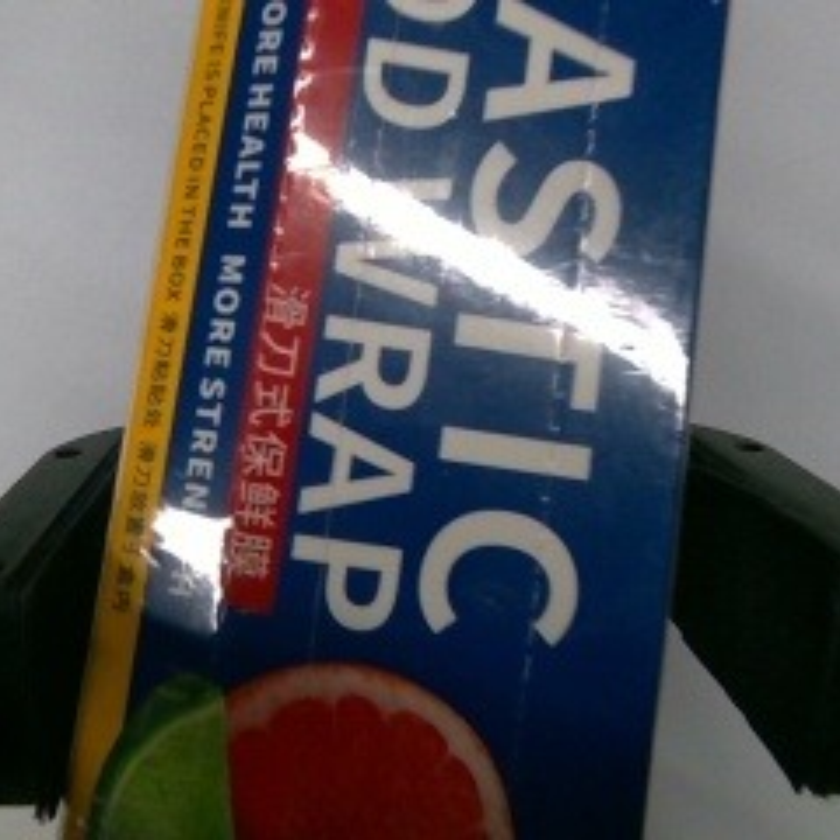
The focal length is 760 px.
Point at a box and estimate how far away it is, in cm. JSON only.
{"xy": [383, 586], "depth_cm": 6.7}
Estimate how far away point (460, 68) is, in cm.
7.1
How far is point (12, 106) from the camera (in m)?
0.132
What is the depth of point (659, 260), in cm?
7.0
